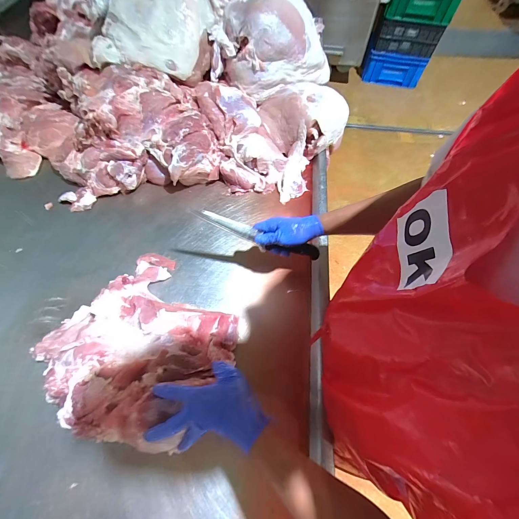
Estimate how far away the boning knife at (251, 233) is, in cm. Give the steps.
Edges: (198, 215), (319, 254)
Actual span across the line of sight ≈ 27.4 cm
Span in pixels = √((319 − 198)² + (254 − 215)²) = 127 px
Focal length ≈ 260 px
Distance = focal length × actual span / span in pixels = 260 × 27.4 / 127 = 56.1 cm
